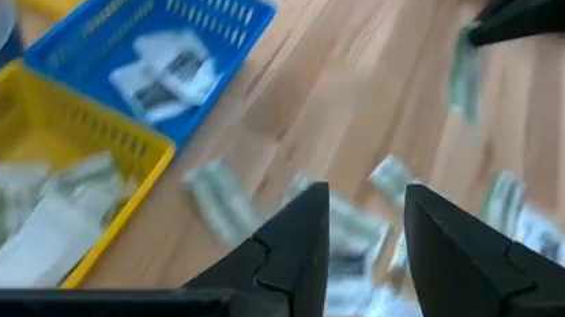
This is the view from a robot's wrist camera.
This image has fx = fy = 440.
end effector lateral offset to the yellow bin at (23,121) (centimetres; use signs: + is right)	-21
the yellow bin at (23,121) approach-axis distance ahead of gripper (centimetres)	18
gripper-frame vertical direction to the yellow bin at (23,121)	down
